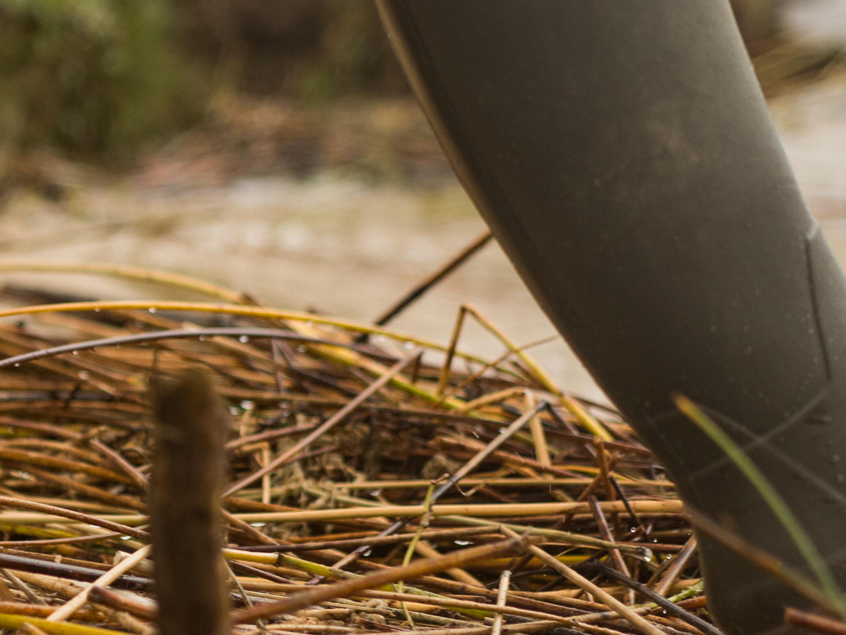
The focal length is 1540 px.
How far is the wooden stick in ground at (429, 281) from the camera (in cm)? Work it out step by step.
Opposite edges: (376, 324), (492, 233)
Real span ≈ 16.2 cm
Span in pixels = √((492 − 376)² + (324 − 233)²) = 147 px
Distance from the camera = focal length × real span ÷ span in pixels = 1540 × 16.2 ÷ 147 = 169.7 cm
